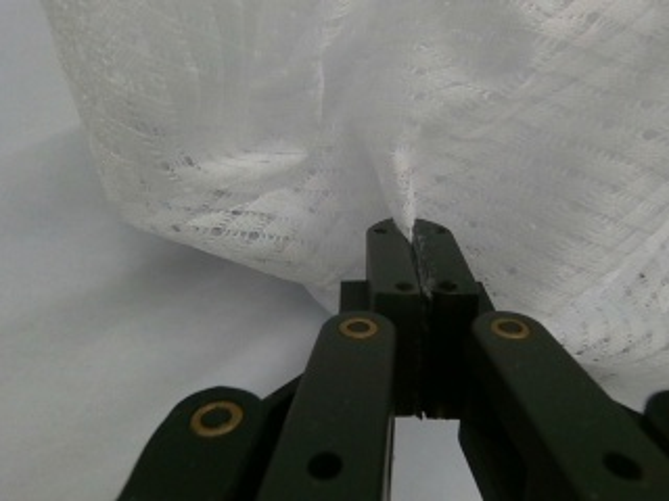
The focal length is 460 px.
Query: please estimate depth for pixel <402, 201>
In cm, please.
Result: About 14 cm
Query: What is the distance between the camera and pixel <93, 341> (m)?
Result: About 0.12 m
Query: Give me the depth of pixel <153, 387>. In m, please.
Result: About 0.12 m
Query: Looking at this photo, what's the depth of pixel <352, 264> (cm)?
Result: About 14 cm
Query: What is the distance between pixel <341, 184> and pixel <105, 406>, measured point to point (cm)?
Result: About 9 cm
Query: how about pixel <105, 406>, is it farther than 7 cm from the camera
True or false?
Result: True
